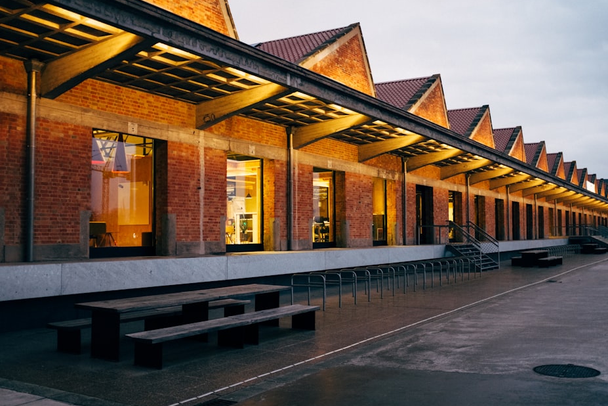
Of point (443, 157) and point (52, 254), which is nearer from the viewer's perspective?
point (52, 254)

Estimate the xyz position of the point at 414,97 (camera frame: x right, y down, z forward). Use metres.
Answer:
(4.71, -4.48, 24.30)

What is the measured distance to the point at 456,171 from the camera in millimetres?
26254

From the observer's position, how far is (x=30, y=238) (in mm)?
10114

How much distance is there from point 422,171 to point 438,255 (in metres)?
3.97

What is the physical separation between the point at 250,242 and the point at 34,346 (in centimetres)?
828

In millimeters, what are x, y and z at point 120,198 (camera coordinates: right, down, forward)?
(-4089, -95, 12771)

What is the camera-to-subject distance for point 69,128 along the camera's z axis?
1100 centimetres

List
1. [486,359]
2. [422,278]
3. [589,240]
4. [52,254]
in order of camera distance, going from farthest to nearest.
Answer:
[589,240] > [422,278] > [52,254] > [486,359]

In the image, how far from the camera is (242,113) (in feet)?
46.0

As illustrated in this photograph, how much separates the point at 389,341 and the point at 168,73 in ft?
22.6

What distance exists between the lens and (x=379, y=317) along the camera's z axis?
10.6m

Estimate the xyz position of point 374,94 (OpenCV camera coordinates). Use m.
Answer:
(2.63, -4.06, 21.40)

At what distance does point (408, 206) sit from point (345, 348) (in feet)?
53.1

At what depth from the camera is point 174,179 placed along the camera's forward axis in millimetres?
13122

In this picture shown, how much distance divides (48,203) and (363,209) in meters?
12.2

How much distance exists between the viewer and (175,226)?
13.2 meters

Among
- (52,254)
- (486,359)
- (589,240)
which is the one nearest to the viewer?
(486,359)

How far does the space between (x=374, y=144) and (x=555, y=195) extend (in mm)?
30577

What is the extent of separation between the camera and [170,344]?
8.22 metres

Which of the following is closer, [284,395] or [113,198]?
[284,395]

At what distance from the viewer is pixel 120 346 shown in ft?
26.7

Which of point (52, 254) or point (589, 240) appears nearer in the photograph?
point (52, 254)
